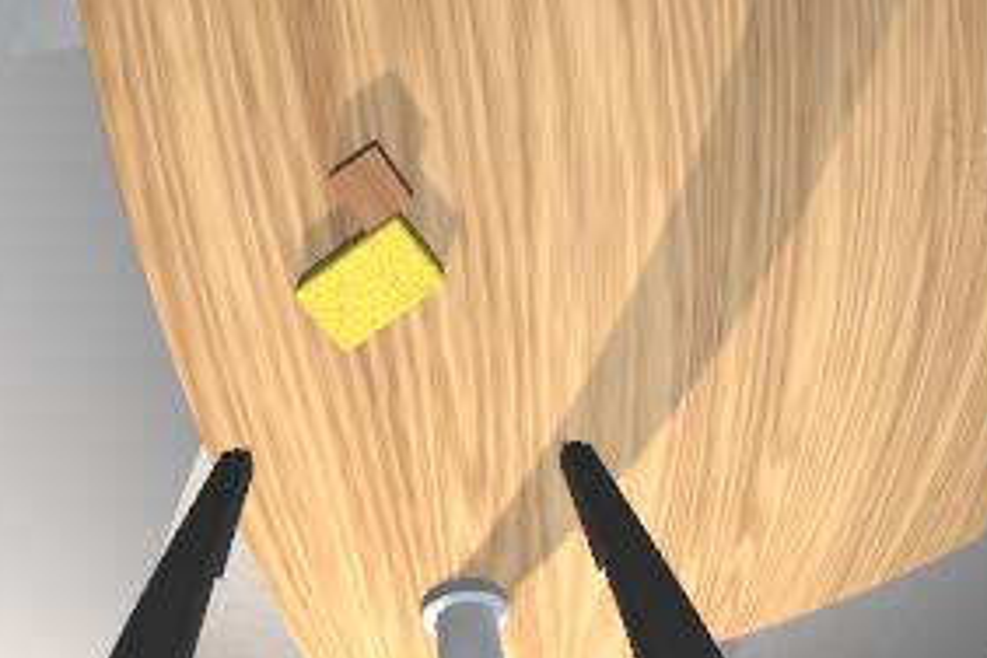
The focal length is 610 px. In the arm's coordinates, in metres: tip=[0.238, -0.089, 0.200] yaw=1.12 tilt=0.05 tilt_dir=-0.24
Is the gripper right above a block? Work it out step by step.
Block: at (372, 187)
Going straight down, the gripper lands at: (397, 200)
Gap right in the image ≈ -0.014 m
Gap up in the image ≈ 0.009 m
Image right, in the arm's axes = (cos(yaw), sin(yaw)) = (cos(1.12), sin(1.12)) = (0.436, 0.900)
Image up, in the arm's axes = (-sin(yaw), cos(yaw)) = (-0.900, 0.436)
Move = gap right × image right + gap up × image up = -0.014 × (0.436, 0.900) + 0.009 × (-0.900, 0.436) = (-0.014, -0.009) m
Target = tip + move = (0.238, -0.089) + (-0.014, -0.009) = (0.224, -0.098) m
Distance to move = √((-0.014)² + (-0.009)²) = 0.017 m
Lined up (within 0.02 m)? 0.017 < 0.02, so yes
